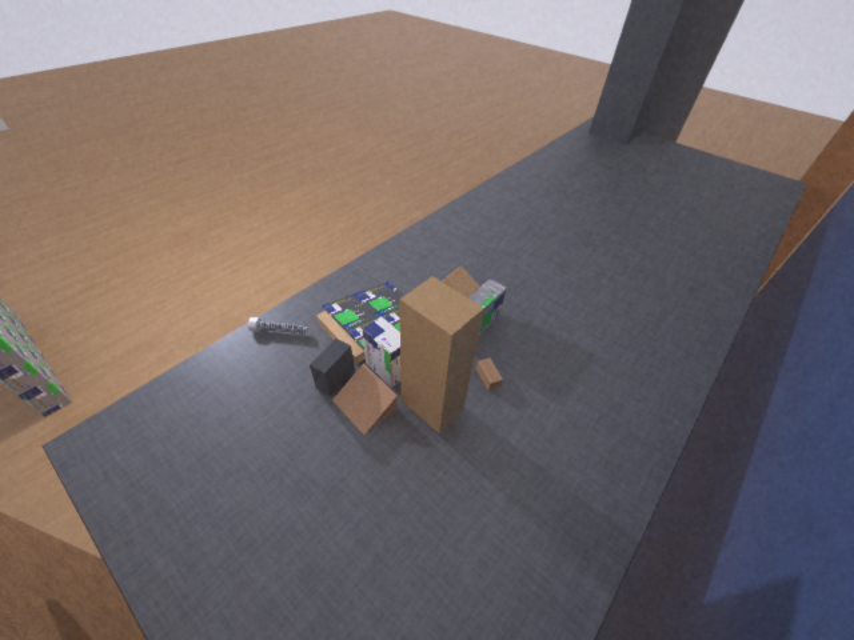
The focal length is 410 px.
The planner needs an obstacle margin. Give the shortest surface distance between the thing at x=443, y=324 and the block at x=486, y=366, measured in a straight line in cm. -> 5.3
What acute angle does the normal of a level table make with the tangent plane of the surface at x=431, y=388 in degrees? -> 0
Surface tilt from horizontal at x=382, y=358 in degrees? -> 89
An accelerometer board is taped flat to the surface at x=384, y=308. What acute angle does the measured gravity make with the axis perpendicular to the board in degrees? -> 10
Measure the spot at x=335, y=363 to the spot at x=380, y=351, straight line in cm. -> 7.0
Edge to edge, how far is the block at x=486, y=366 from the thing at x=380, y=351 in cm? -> 11.3
